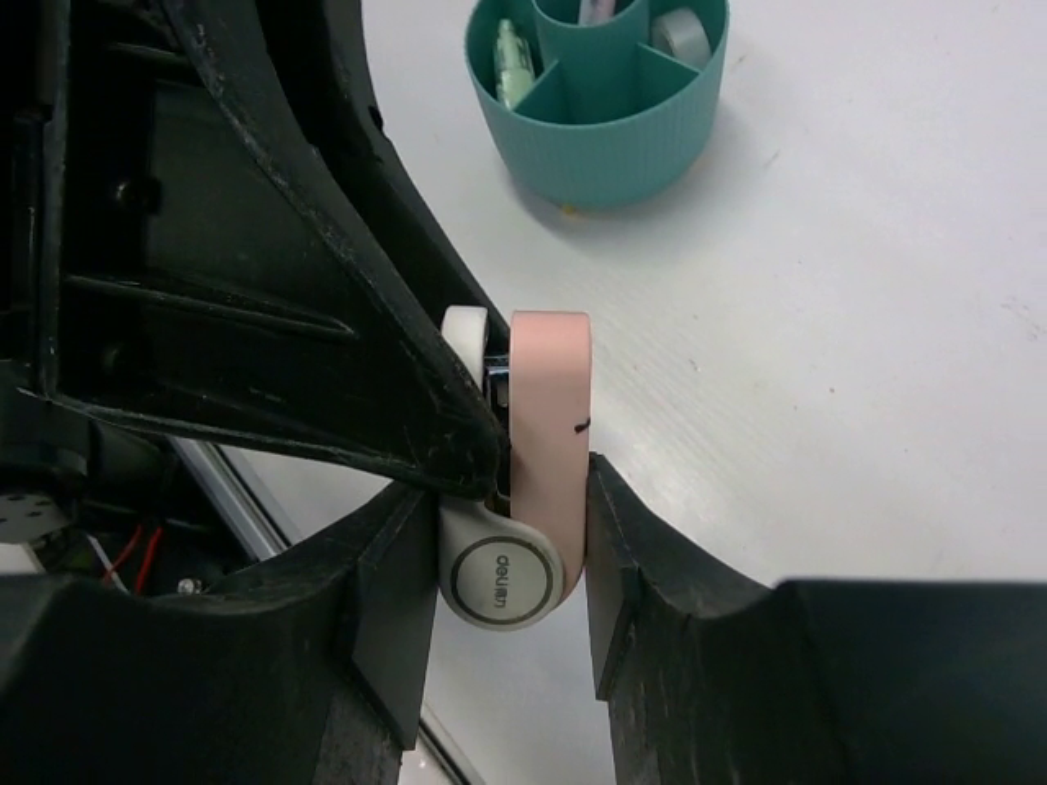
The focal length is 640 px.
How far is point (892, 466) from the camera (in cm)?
34.1
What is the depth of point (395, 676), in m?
0.097
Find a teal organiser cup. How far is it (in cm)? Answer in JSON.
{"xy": [583, 134], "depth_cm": 33.7}
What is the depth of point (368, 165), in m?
0.137
